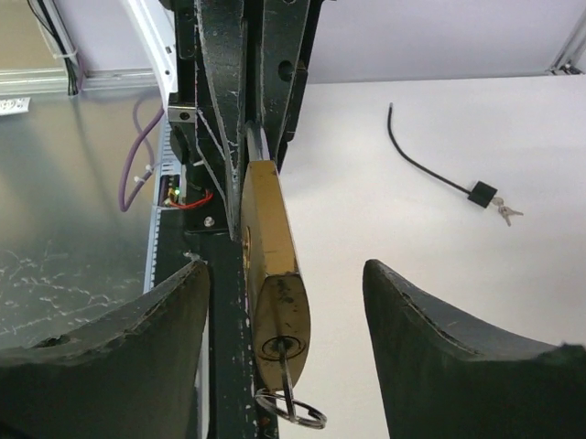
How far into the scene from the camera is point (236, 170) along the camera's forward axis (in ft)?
0.612

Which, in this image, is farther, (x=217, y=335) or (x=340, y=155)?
(x=340, y=155)

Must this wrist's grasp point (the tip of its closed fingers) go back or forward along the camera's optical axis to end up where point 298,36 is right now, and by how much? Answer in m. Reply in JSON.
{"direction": "forward", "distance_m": 0.032}

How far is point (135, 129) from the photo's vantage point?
0.672 meters

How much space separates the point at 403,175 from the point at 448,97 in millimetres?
238

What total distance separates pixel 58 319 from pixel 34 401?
19.27 inches

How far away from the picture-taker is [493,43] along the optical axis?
82.3 cm

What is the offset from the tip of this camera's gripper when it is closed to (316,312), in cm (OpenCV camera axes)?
(3.2, 9.6, 33.7)

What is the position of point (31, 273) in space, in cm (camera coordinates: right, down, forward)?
(-33.7, 7.0, 49.8)

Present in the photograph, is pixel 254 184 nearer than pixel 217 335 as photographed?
Yes

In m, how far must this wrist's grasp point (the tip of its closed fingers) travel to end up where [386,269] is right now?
0.039

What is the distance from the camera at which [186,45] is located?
0.652 ft

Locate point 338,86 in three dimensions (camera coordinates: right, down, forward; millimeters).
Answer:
(87, -256, 758)

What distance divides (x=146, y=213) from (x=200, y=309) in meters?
0.470

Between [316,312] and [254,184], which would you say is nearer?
[254,184]

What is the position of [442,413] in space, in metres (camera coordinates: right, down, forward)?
(0.027, 0.035, 0.071)

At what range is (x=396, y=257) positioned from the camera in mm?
537

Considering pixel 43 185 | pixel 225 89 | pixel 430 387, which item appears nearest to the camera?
pixel 430 387

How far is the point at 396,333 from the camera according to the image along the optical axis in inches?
3.88

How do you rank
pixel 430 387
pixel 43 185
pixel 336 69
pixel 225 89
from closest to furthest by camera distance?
pixel 430 387, pixel 225 89, pixel 43 185, pixel 336 69

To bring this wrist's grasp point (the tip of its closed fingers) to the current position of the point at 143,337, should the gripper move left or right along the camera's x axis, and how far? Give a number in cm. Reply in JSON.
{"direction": "left", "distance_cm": 2.8}

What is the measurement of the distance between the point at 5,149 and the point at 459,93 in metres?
0.813

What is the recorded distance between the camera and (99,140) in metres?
0.653

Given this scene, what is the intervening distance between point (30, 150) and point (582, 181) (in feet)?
2.943

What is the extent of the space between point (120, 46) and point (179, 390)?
0.779 metres

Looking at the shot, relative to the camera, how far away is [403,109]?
0.725 m

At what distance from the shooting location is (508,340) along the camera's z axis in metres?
0.073
